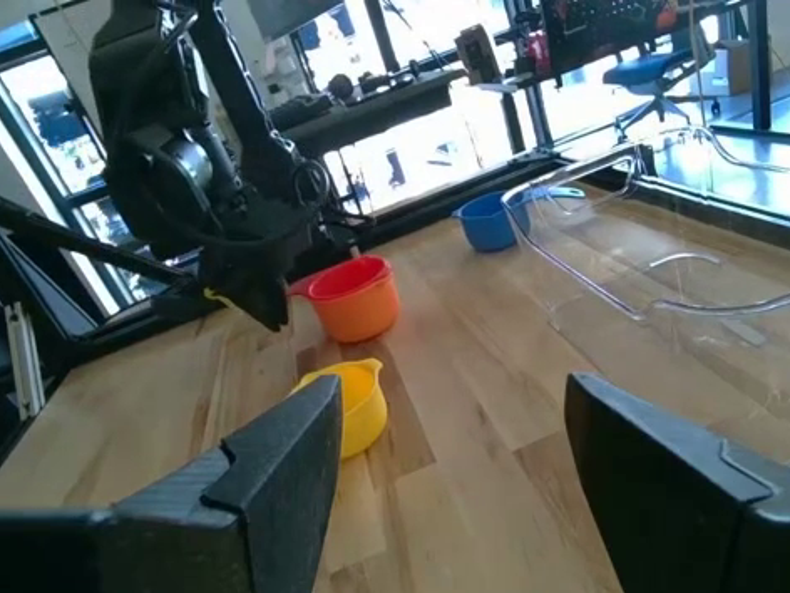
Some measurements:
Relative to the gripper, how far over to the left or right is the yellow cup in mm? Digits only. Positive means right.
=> -48
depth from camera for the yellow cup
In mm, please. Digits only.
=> 407
